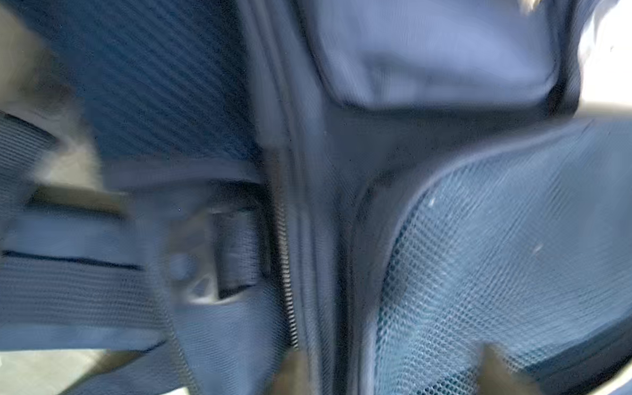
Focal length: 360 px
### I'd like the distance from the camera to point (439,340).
The camera is 5.1 in from point (439,340).

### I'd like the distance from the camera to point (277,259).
The camera is 5.7 in from point (277,259).

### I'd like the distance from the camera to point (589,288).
The camera is 5.7 in from point (589,288).

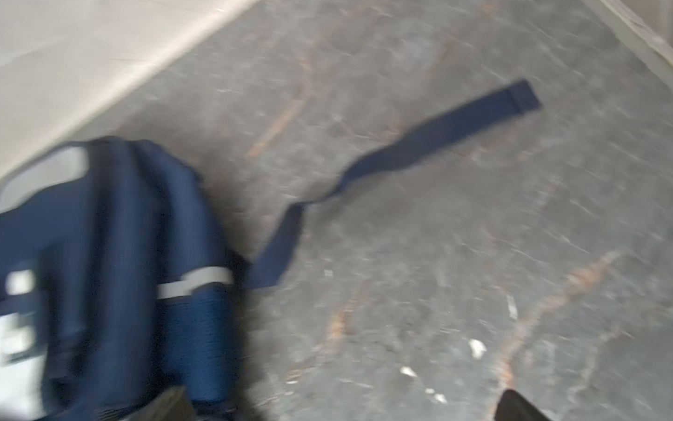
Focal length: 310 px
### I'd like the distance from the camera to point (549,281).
The camera is 7.7 in from point (549,281).

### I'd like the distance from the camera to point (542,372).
The camera is 7.2 in from point (542,372).

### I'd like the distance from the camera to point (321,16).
The camera is 12.8 in from point (321,16).

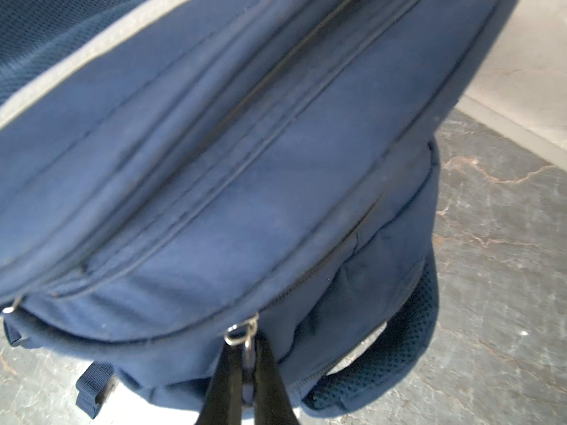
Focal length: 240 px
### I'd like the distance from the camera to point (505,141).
The camera is 11.8 in from point (505,141).

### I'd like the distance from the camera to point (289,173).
The camera is 2.8 in from point (289,173).

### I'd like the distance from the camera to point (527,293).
The camera is 10.6 in from point (527,293).

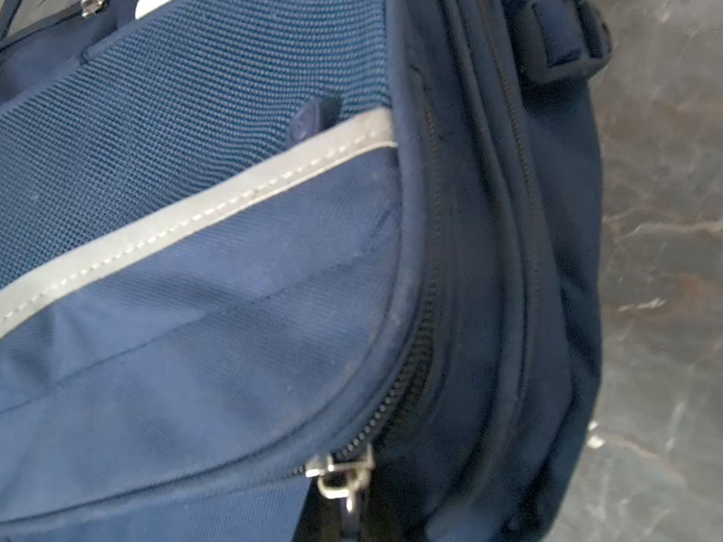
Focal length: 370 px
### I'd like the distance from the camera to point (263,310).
The camera is 3.6 in from point (263,310).

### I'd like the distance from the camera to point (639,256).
The camera is 7.0 in from point (639,256).

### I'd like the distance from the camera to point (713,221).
The camera is 6.7 in from point (713,221).

